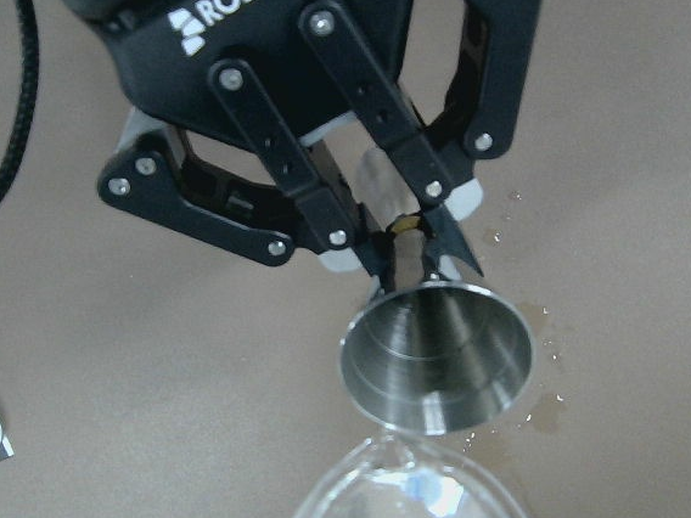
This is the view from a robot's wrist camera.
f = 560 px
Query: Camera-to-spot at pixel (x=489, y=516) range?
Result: ~320 millimetres
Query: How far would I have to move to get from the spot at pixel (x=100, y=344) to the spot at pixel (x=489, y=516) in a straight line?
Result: ~250 millimetres
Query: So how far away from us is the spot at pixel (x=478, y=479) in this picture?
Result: ~319 millimetres
